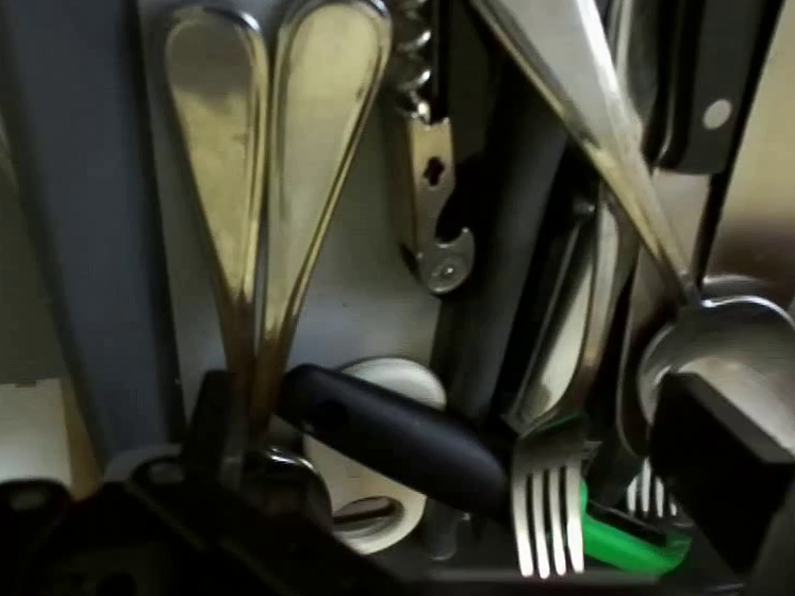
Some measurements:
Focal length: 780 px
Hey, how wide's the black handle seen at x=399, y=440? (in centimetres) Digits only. 3
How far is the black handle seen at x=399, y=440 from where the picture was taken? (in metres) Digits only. 0.23
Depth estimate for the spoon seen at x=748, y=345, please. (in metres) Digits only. 0.23
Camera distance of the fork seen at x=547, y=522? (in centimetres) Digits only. 25
